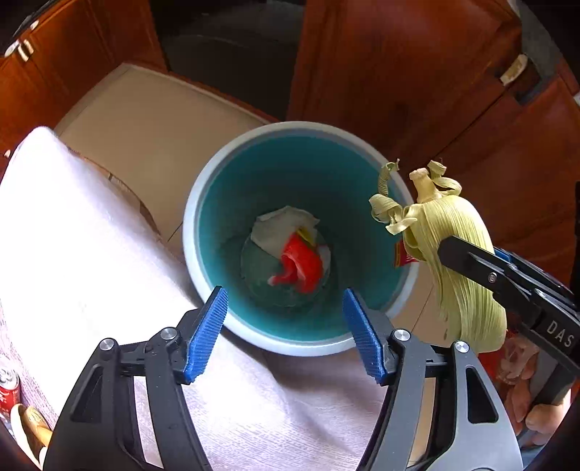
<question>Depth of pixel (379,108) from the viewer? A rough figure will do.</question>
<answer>About 38 cm</answer>
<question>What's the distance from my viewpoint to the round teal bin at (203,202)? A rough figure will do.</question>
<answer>About 24 cm</answer>
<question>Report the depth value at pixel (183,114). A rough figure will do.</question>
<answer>About 73 cm</answer>
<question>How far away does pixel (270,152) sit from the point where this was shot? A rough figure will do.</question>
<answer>About 26 cm</answer>
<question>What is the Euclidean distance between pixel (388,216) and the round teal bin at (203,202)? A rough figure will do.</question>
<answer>About 19 cm</answer>
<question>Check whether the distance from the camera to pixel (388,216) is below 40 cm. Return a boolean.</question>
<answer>True</answer>
